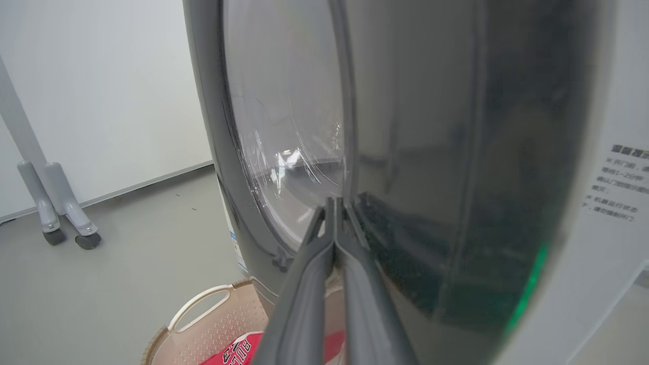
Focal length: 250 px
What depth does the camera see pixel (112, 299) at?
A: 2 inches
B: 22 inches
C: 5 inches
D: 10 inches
B

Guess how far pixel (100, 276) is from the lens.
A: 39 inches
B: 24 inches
B

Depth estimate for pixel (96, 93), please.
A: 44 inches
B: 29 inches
B

